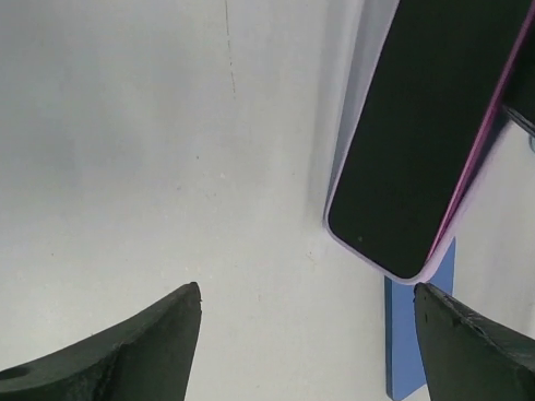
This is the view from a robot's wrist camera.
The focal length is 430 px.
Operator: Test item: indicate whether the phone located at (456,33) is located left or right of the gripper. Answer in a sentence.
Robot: Horizontally, the phone located at (456,33) is offset from the gripper to the right.
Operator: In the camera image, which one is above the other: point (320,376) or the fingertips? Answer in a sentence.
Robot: The fingertips appear above point (320,376) in the camera image.
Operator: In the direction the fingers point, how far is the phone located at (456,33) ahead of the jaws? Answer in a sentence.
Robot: Depth-wise, along the approach, the phone located at (456,33) lies in front of the fingers by 4.4in.
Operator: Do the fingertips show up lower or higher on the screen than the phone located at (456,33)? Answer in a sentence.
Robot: In the frame, the fingertips appear lower than the phone located at (456,33).
